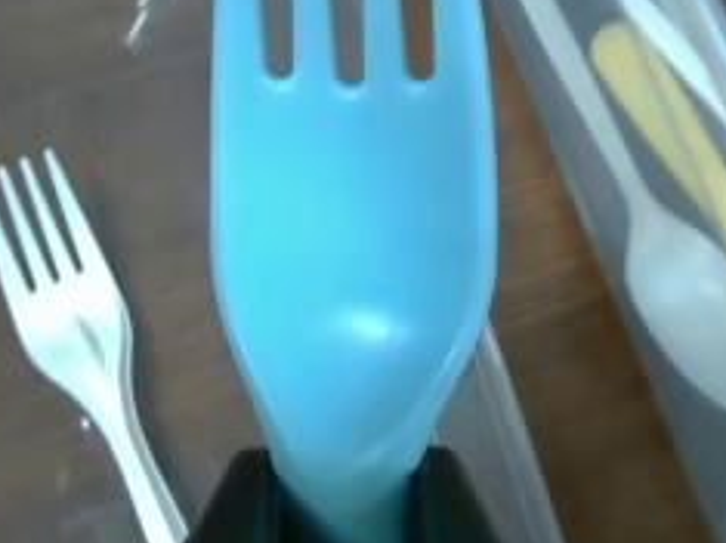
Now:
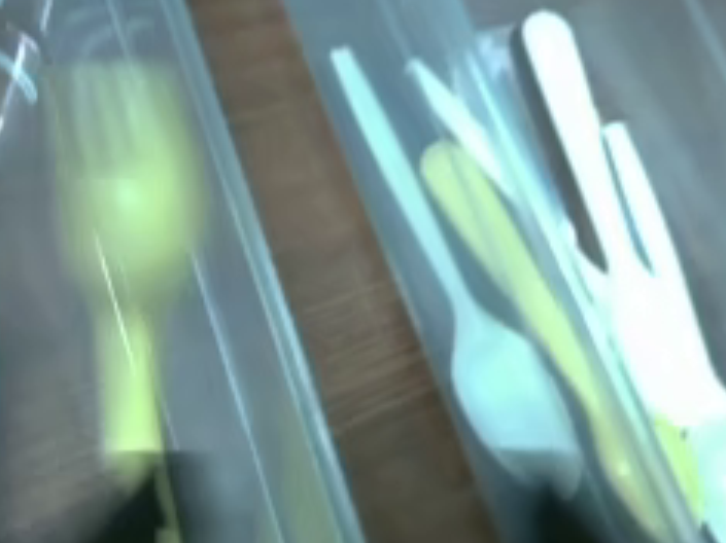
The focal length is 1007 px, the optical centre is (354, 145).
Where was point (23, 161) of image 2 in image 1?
[165, 44]
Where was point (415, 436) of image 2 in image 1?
[585, 343]
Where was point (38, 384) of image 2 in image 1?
[184, 274]
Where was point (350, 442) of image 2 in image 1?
[513, 351]
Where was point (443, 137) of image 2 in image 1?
[617, 19]
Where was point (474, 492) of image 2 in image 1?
[650, 404]
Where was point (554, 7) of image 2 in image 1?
out of view
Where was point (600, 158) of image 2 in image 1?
out of view
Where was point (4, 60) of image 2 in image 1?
out of view
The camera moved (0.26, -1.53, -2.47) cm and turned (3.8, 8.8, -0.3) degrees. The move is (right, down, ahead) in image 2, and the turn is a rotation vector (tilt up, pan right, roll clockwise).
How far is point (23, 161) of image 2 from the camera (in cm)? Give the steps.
In image 1: (165, 44)
Lens distortion: small
With the camera's turn undone = (165, 44) rotated by (-3.8, -8.8, 0.3) degrees = (0, 107)
Disparity in y = 107 - 161 = -54 px
Pixels from centre = 107 - 145 = -38 px
Depth = (focal length * move down - pixels from centre * move ahead) / disparity = (1007 * (-1.53) - (-38) * (-2.47)) / (-54) = (-1540.71 - 93.86) / (-54) = -1634.57 / (-54) = 30.3 cm
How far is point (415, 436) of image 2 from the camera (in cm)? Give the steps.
In image 1: (585, 343)
Lens distortion: small
With the camera's turn undone = (585, 343) rotated by (-3.8, -8.8, 0.3) degrees = (428, 409)
Disparity in y = 409 - 436 = -27 px
Pixels from centre = 409 - 145 = 264 px
Depth = (focal length * move down - pixels from centre * move ahead) / disparity = (1007 * (-1.53) - 264 * (-2.47)) / (-27) = (-1540.71 - (-652.08)) / (-27) = -888.63 / (-27) = 32.9 cm
